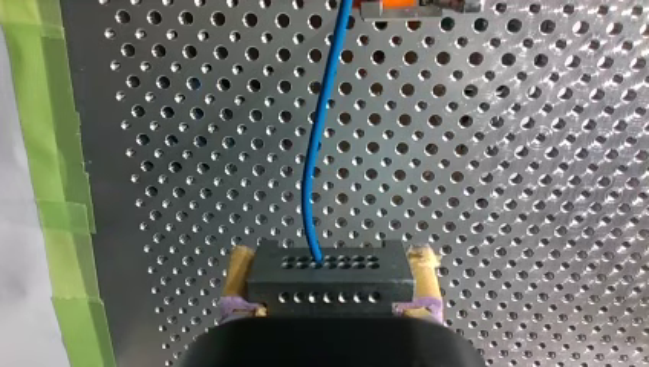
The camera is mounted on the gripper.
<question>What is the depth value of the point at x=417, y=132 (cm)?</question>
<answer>31.1</answer>
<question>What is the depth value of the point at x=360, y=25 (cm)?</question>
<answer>27.7</answer>
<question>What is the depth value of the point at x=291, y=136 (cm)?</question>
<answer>31.0</answer>
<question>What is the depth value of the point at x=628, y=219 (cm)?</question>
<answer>32.1</answer>
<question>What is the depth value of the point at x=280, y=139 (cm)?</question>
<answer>31.2</answer>
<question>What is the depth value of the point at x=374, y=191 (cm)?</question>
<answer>32.8</answer>
